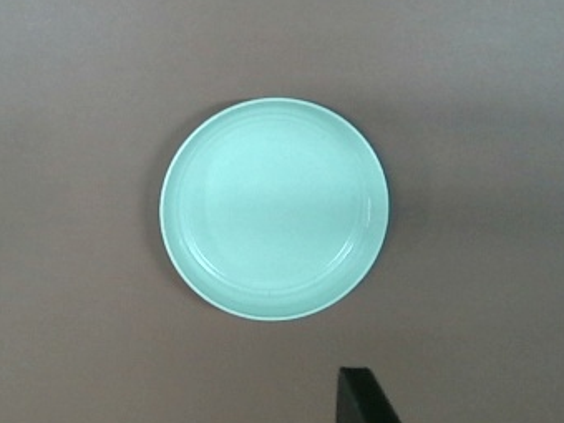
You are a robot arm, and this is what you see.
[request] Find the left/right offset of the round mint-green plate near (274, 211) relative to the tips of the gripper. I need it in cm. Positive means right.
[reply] 8.6
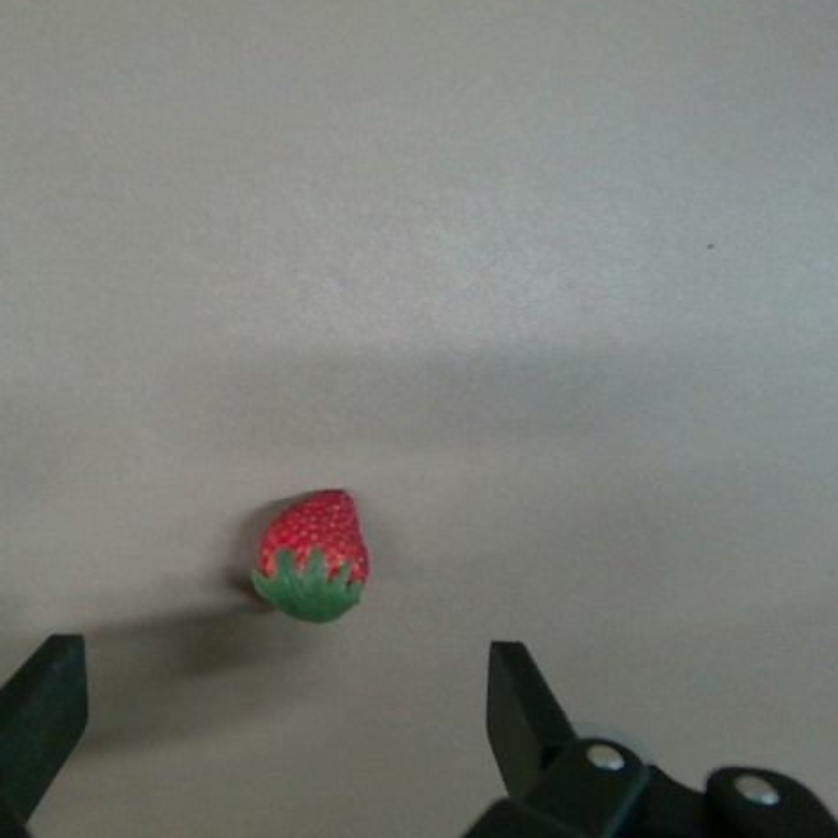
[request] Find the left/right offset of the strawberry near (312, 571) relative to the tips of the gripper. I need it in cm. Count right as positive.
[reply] 0.5
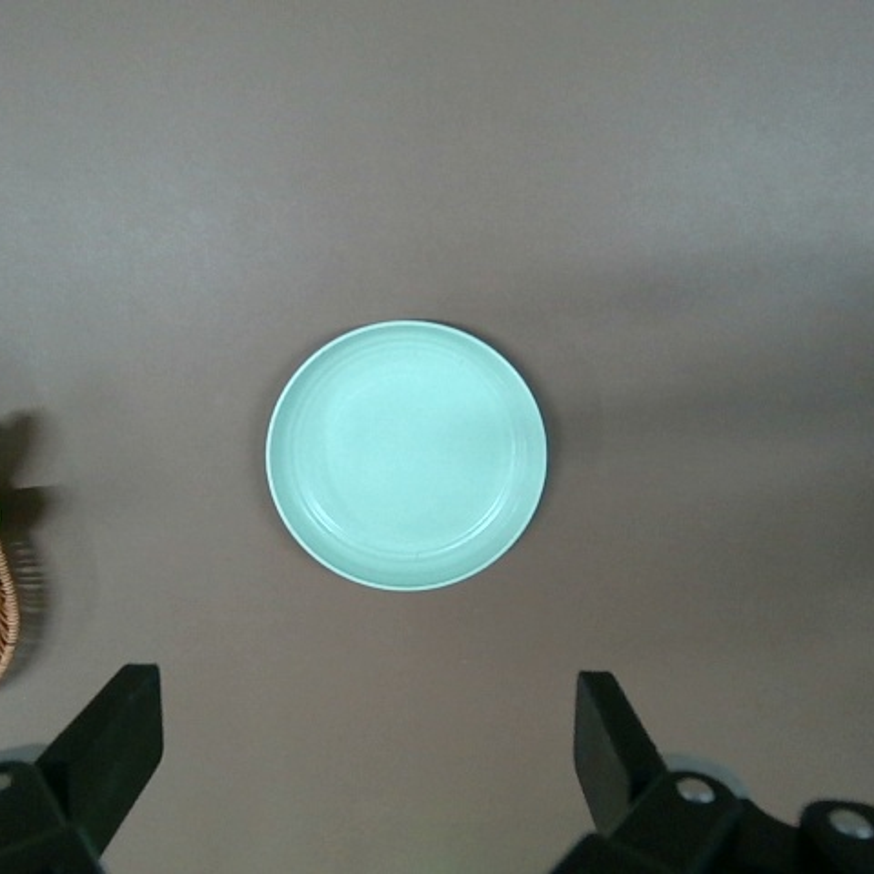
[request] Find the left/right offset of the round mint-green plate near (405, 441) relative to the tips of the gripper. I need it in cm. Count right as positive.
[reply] 0.3
